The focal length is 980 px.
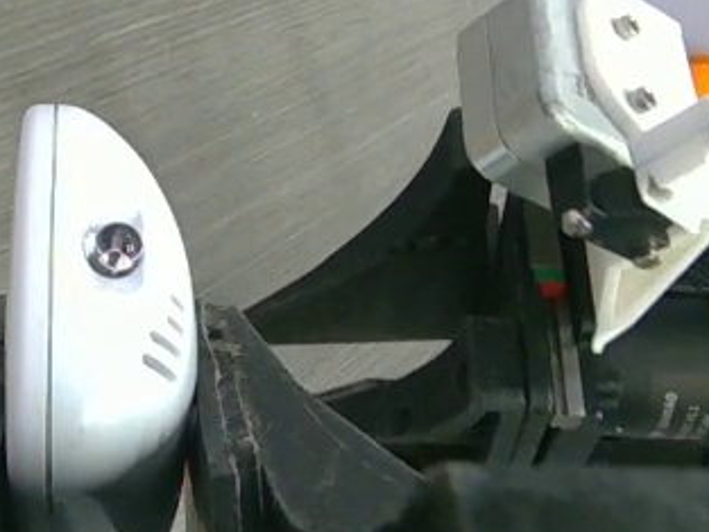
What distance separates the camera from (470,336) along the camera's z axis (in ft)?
0.784

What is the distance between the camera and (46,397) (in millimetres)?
97

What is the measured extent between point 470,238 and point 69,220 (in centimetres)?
20.0

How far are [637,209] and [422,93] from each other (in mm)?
324

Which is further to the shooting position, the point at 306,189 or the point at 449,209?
the point at 306,189

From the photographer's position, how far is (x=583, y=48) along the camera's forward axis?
0.666ft

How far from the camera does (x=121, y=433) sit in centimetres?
9.9

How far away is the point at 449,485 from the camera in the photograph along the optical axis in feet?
0.131

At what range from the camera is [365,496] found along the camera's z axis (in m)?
0.078

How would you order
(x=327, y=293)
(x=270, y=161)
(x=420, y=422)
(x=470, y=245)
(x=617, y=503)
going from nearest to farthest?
(x=617, y=503)
(x=420, y=422)
(x=470, y=245)
(x=327, y=293)
(x=270, y=161)

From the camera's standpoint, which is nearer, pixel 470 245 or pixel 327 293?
pixel 470 245

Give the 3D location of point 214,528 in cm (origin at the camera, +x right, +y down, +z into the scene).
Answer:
(-1.3, 2.4, 8.9)

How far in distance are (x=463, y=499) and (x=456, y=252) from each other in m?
0.258

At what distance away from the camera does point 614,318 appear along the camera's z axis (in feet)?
0.788

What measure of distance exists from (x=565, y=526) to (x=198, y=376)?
77 mm

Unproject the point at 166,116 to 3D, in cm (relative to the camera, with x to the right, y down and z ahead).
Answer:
(-7.2, -5.7, 36.6)

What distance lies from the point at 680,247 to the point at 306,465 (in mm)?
154

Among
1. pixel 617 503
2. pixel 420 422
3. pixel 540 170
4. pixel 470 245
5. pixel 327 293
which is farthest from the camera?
pixel 327 293

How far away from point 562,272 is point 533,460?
0.049 meters

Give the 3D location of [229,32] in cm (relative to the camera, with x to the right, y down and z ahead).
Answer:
(-5.2, -9.7, 40.1)

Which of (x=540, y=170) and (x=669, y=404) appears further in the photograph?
(x=669, y=404)

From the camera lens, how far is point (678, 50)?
22.2cm

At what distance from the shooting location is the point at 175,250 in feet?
0.356
